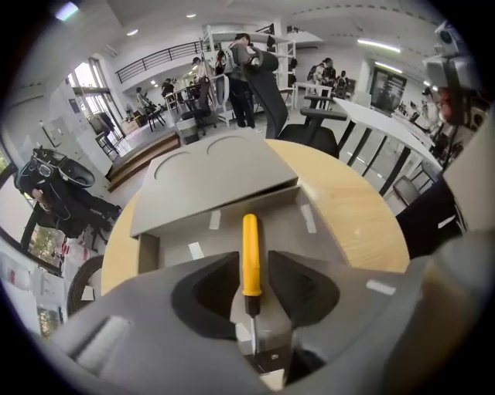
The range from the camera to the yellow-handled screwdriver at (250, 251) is 13cm.
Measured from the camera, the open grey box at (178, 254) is 15cm away.
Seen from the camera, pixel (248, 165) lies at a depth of 17cm.
